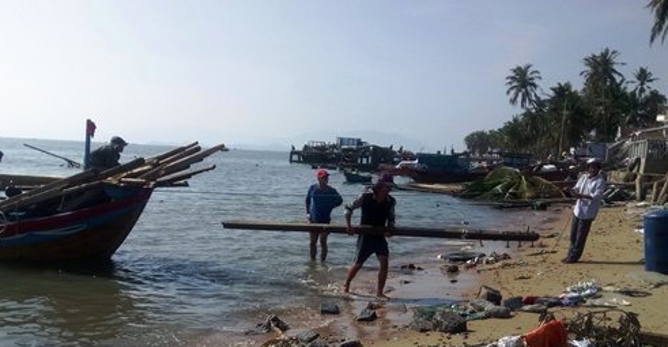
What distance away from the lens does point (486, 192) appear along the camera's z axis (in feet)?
106

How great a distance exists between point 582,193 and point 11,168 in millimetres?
59063

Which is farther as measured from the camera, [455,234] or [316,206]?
[316,206]

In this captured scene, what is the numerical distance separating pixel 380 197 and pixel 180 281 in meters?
4.57

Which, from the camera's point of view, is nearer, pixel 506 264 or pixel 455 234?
pixel 455 234

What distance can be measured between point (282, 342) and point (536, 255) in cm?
1099

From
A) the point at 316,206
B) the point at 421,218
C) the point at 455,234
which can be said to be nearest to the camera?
the point at 455,234

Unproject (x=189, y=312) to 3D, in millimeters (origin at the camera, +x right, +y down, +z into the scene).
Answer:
(-2034, 1957, 8873)

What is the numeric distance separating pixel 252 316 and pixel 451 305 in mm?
2716

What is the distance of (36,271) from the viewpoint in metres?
11.8

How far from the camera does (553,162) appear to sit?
3853 cm

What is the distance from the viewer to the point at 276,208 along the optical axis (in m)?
29.3

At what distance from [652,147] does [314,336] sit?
89.6ft

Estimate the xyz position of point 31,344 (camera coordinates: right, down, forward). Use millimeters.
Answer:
(-3500, 1987, 7230)

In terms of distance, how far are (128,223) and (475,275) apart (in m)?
6.75

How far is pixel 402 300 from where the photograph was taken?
9319mm

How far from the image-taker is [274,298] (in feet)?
32.4

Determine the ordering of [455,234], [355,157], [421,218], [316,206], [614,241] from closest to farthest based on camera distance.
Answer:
[455,234]
[316,206]
[614,241]
[421,218]
[355,157]

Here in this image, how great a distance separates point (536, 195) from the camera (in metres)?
29.4

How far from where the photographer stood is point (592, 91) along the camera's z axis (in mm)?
63448

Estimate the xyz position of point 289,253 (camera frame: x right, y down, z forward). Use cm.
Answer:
(-102, 182, 1433)

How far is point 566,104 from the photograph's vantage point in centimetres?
5897

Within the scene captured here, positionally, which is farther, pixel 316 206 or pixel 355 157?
pixel 355 157
